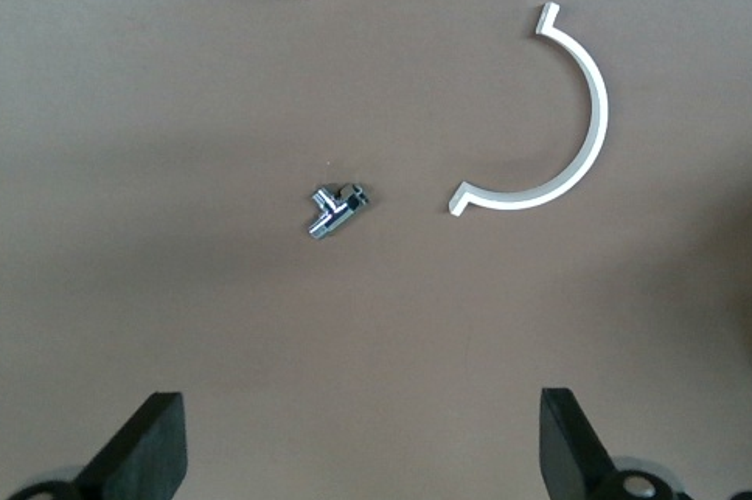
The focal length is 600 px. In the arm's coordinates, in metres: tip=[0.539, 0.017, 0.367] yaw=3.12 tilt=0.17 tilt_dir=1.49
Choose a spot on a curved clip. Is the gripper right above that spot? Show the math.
Curved clip: pixel (470, 193)
Where the gripper would land: (396, 139)
Offset right in the image ≈ 0.063 m
Offset up in the image ≈ -0.045 m
Image right, in the arm's axes = (cos(yaw), sin(yaw)) = (cos(3.12), sin(3.12)) = (-1.000, 0.022)
Image up, in the arm's axes = (-sin(yaw), cos(yaw)) = (-0.022, -1.000)
Move = offset right × image right + offset up × image up = 0.063 × (-1.000, 0.022) + (-0.045) × (-0.022, -1.000) = (-0.062, 0.046) m
Goal = tip + move = (0.539, 0.017) + (-0.062, 0.046) = (0.477, 0.063) m
Distance to move = √((-0.062)² + 0.046²) = 0.077 m
Lined up (within 0.02 m)? 0.077 ≥ 0.02, so no
